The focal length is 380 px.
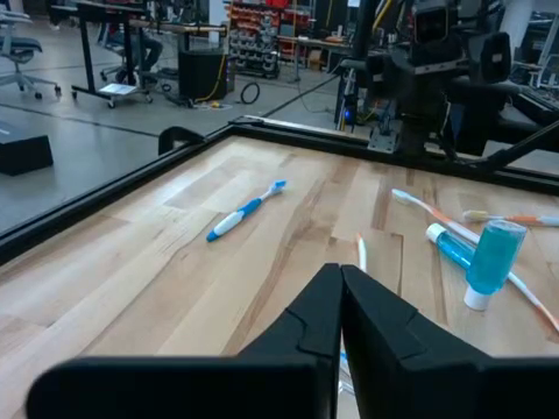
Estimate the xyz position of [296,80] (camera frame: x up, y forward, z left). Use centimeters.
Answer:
(125.4, 368.4, -16.9)

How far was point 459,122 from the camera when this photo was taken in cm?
66.6

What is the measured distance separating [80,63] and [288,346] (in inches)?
168.52

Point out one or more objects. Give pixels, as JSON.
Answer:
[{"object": "smaller blue tube", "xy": [495, 258]}]

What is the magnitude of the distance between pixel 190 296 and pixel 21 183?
2055 millimetres

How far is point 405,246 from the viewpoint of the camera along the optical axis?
1.144ft

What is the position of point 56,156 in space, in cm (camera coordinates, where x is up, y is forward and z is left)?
(29.5, 218.4, 124.1)

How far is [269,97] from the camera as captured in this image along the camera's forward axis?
10.844 feet

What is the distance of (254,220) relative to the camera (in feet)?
1.21

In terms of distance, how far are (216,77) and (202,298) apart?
10.947ft

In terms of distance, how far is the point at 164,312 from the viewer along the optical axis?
270mm

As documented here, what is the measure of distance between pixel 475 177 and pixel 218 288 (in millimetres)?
391

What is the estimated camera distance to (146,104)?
115.90 inches

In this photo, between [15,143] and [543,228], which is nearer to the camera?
[543,228]

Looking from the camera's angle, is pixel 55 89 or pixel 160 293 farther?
pixel 55 89

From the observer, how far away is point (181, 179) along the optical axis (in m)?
0.42

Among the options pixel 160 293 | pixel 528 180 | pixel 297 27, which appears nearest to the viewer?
pixel 160 293

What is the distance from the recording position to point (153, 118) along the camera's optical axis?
2735 mm
